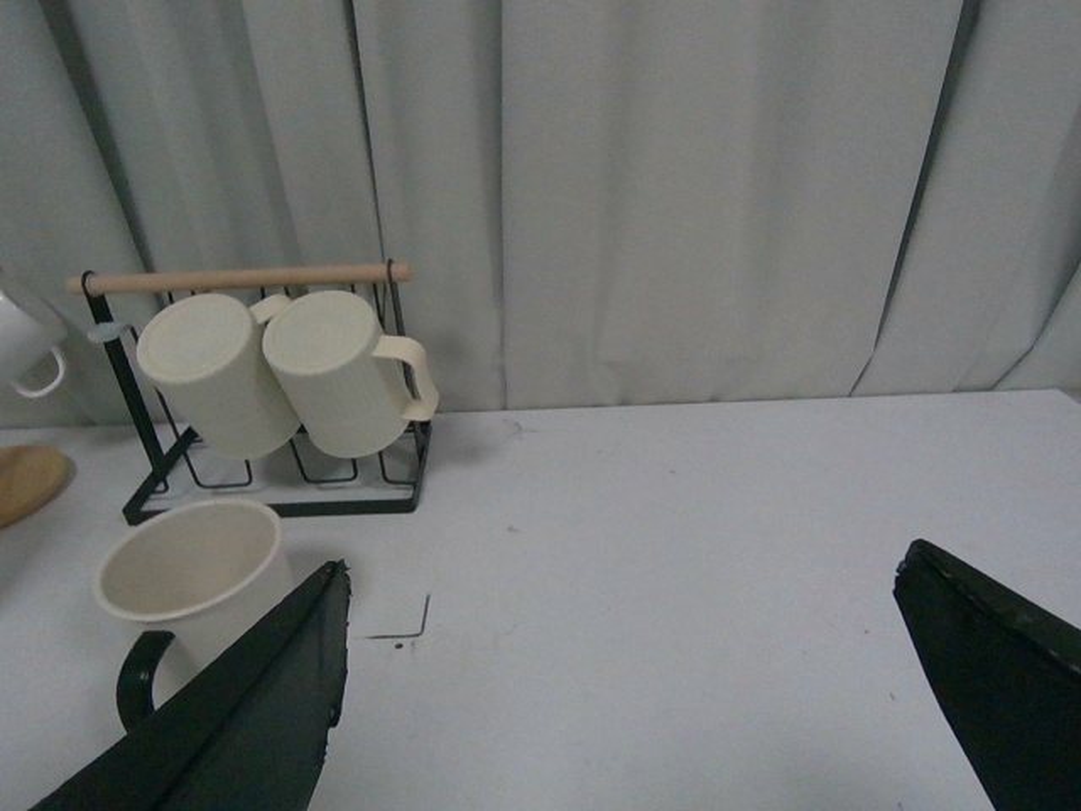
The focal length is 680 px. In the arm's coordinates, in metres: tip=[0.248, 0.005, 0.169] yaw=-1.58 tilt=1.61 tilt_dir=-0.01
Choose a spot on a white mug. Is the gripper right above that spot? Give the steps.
White mug: pixel (196, 573)
Spot straight below the gripper: below the image
Offset right in the image ≈ -0.223 m
Offset up in the image ≈ 0.232 m
Image right, in the arm's axes = (cos(yaw), sin(yaw)) = (cos(-1.58), sin(-1.58)) = (-0.009, -1.000)
Image up, in the arm's axes = (-sin(yaw), cos(yaw)) = (1.000, -0.009)
Move = offset right × image right + offset up × image up = -0.223 × (-0.009, -1.000) + 0.232 × (1.000, -0.009) = (0.234, 0.221) m
Target = tip + move = (0.248, 0.005) + (0.234, 0.221) = (0.482, 0.226) m
Length of the move = √(0.234² + 0.221²) = 0.322 m
Lined up (within 0.02 m)? 0.322 ≥ 0.02, so no
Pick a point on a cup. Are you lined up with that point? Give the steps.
Cup: pixel (335, 364)
Spot straight below the gripper: below the image
Offset right in the image ≈ -0.140 m
Offset up in the image ≈ 0.303 m
Image right, in the arm's axes = (cos(yaw), sin(yaw)) = (cos(-1.58), sin(-1.58)) = (-0.009, -1.000)
Image up, in the arm's axes = (-sin(yaw), cos(yaw)) = (1.000, -0.009)
Move = offset right × image right + offset up × image up = -0.140 × (-0.009, -1.000) + 0.303 × (1.000, -0.009) = (0.304, 0.137) m
Target = tip + move = (0.248, 0.005) + (0.304, 0.137) = (0.552, 0.142) m
Length of the move = √(0.304² + 0.137²) = 0.333 m
Lined up (within 0.02 m)? 0.333 ≥ 0.02, so no
